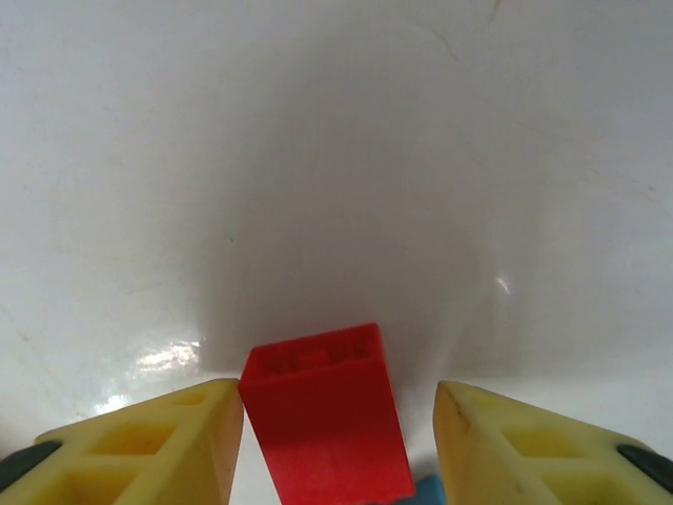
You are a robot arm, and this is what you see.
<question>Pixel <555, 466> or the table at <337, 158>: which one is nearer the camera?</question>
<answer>pixel <555, 466></answer>
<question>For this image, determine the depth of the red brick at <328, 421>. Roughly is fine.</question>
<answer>3 in</answer>
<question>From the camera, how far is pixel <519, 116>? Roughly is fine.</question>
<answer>3 in</answer>
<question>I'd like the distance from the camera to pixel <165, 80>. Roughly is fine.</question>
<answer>3 in</answer>
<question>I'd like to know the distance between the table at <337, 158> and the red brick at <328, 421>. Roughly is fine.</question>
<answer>2 in</answer>
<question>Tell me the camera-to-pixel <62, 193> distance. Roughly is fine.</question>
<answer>4 in</answer>
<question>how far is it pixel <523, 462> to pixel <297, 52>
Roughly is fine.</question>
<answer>3 in</answer>
